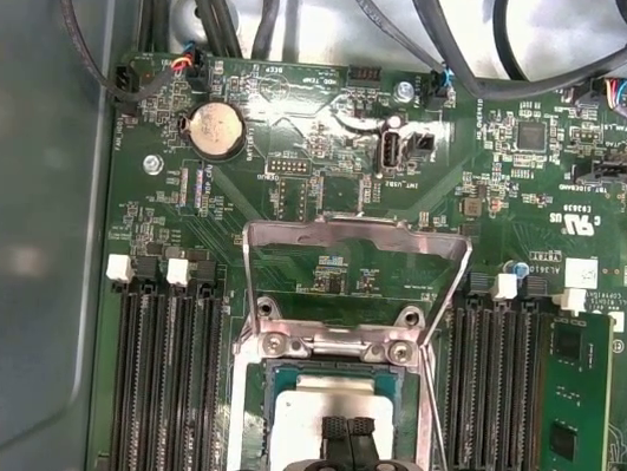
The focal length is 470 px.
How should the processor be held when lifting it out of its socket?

By its edges, straight up

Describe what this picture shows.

A green computer motherboard is seen from above, with an open metal frame over the processor socket, memory slots on both sides, a round coin battery and cables along the top, and a dark gripper at the bottom edge.

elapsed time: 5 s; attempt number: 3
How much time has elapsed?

5 seconds have elapsed.

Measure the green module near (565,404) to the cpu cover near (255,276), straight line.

About 4.7 inches.

